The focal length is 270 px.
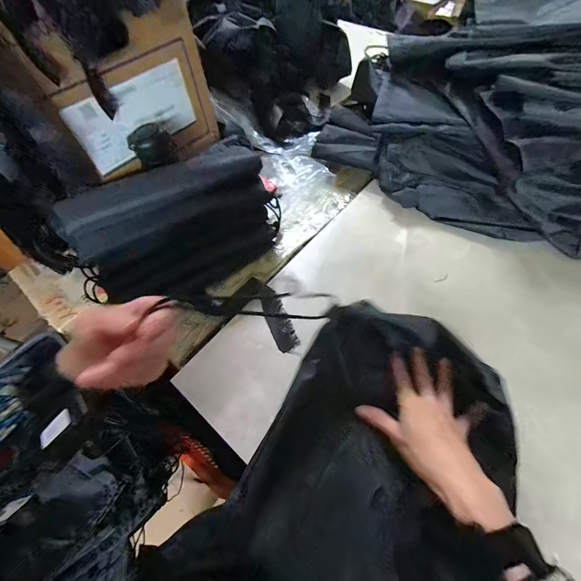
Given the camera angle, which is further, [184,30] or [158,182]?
[184,30]

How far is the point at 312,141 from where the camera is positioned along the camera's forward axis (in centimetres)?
58.4

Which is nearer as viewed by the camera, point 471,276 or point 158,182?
point 158,182

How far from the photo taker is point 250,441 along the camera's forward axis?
340mm

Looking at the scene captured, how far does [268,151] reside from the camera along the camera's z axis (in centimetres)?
59.6

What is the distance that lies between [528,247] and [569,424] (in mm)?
271

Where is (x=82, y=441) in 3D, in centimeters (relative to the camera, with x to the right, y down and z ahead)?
(-45.7, 33.4, 60.1)

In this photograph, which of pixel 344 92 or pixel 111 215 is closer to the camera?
pixel 111 215

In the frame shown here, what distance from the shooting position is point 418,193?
19.60 inches

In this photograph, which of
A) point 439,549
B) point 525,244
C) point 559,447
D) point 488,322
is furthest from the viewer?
point 525,244

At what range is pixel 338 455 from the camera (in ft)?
1.046

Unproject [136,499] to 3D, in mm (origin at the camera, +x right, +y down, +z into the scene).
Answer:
(-324, 441, 575)

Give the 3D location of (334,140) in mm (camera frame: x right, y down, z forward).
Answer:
(92, -313, 570)

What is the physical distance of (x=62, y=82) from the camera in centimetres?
36.5

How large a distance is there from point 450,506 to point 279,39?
2.921ft

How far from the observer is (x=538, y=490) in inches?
11.81

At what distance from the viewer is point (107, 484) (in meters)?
0.597

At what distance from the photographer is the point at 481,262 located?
455 mm

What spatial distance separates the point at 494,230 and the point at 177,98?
23.89 inches

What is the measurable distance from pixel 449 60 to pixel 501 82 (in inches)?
3.87

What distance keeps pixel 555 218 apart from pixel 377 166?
0.297 m

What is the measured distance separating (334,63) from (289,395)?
0.831 m

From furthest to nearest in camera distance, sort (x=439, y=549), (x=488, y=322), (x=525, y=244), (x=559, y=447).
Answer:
(x=525, y=244), (x=488, y=322), (x=559, y=447), (x=439, y=549)
